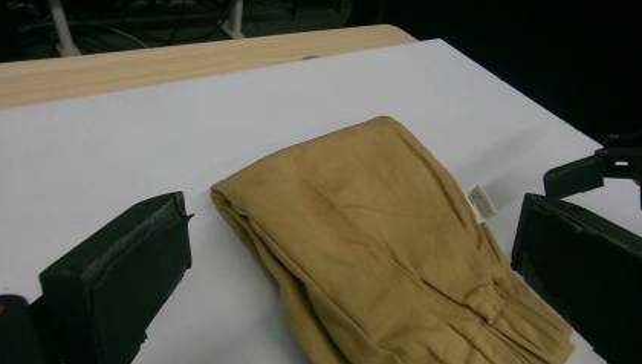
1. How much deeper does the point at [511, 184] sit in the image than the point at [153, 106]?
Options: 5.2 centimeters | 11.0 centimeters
5.2 centimeters
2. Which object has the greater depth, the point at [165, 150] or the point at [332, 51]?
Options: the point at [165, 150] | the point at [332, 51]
the point at [332, 51]
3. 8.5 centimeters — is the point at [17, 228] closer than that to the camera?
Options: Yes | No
No
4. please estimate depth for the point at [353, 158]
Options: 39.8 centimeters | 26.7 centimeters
26.7 centimeters
